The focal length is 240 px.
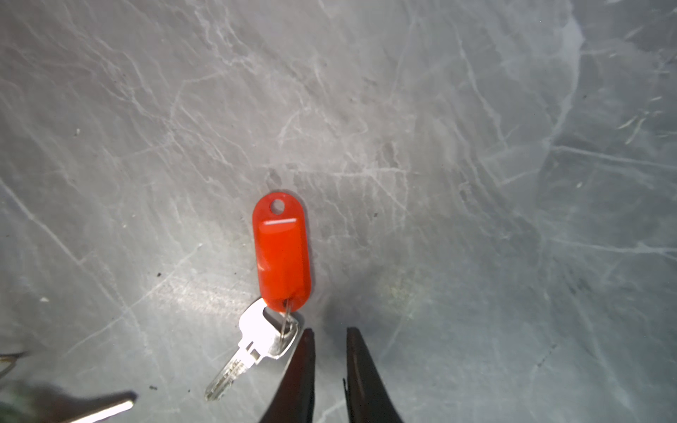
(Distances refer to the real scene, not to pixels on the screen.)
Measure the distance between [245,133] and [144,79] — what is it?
46 mm

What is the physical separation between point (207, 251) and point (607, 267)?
182mm

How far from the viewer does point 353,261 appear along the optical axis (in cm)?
10.7

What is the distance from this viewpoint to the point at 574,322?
11.2 cm

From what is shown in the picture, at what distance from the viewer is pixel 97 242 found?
102 mm

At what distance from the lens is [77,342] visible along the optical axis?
105mm

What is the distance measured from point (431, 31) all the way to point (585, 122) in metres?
0.079

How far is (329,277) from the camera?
4.20 inches

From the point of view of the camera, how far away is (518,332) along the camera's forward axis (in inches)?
4.38

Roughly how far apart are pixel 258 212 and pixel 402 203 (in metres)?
0.063

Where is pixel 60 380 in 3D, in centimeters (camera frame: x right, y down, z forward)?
(-11.9, 7.4, 10.6)

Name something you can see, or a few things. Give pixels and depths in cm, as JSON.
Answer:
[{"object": "orange tag", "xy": [282, 252], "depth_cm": 10.1}, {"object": "loose silver key", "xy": [257, 341], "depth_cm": 10.7}]

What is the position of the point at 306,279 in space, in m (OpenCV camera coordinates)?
(-0.010, 0.031, 0.104)

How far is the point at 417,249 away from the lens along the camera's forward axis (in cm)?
10.7

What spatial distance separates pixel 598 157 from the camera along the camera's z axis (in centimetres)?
10.7
